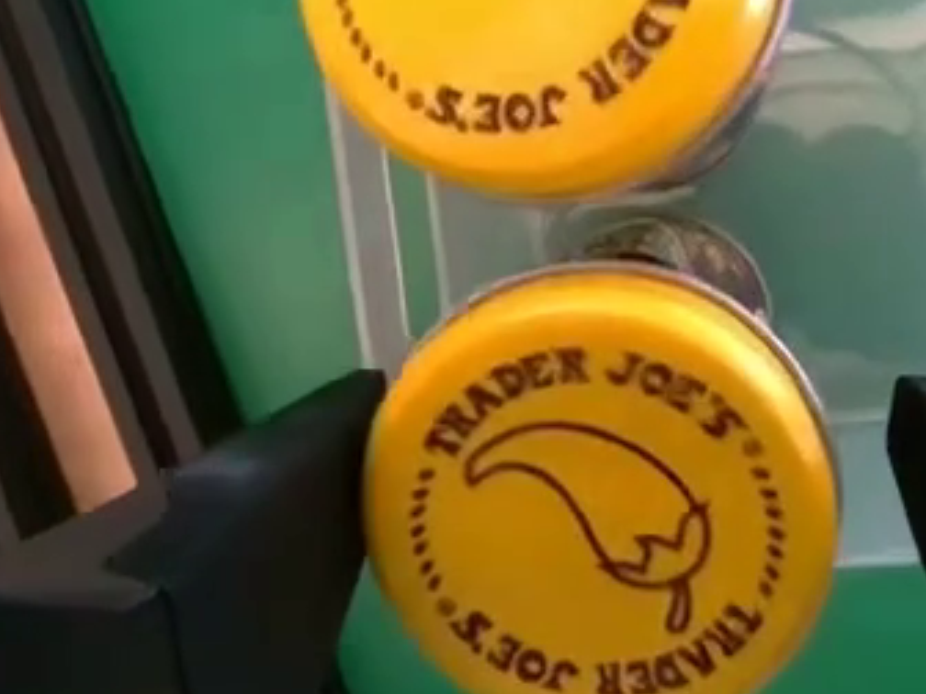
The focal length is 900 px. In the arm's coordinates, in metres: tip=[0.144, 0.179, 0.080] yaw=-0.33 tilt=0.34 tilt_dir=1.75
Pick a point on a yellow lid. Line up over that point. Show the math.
Yellow lid: pixel (599, 480)
Spot straight below the gripper: (625, 423)
Gap right in the image ≈ 0.000 m
Gap up in the image ≈ 0.000 m
Image right, in the arm's axes = (cos(yaw), sin(yaw)) = (cos(-0.33), sin(-0.33)) = (0.946, -0.324)
Image up, in the arm's axes = (-sin(yaw), cos(yaw)) = (0.324, 0.946)
Move = gap right × image right + gap up × image up = 0.000 × (0.946, -0.324) + 0.000 × (0.324, 0.946) = (0.000, 0.000) m
Target = tip + move = (0.144, 0.179) + (0.000, 0.000) = (0.144, 0.179) m
Distance to move = √(0.000² + 0.000²) = 0.000 m
Lined up to begin with (within 0.02 m)? 0.000 < 0.02, so yes
